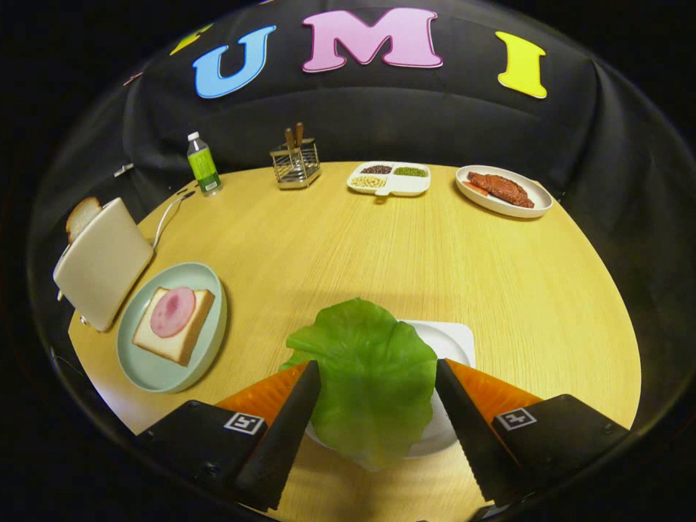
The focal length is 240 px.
(1) Distance, the round wooden table near 359,239 to the green bottle near 204,165?
a. 29.7 cm
b. 51.4 cm
Solution: b.
(2) Estimate the camera's range to the green bottle near 204,165.
a. 50.0 cm
b. 107.8 cm
c. 23.2 cm
Solution: a.
(3) How far away from the viewer does the round wooden table near 359,239 sit?
a. 32.6 cm
b. 46.6 cm
Solution: a.
